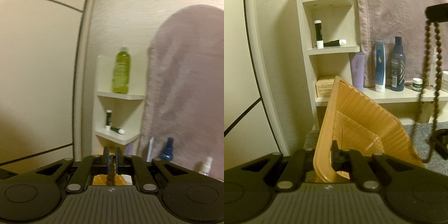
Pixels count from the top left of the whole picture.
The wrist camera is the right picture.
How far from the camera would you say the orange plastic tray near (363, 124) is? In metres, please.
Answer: The camera is 0.367 metres from the orange plastic tray near (363, 124).
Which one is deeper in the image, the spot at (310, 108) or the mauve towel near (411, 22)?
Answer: The spot at (310, 108).
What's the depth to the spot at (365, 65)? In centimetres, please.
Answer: It's 39.0 centimetres away.
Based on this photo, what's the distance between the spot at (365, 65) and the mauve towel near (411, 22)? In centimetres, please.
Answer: About 19.6 centimetres, straight-line.
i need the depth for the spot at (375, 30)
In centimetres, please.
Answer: About 34.2 centimetres from the camera.
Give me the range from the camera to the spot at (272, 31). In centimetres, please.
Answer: Around 36.0 centimetres.
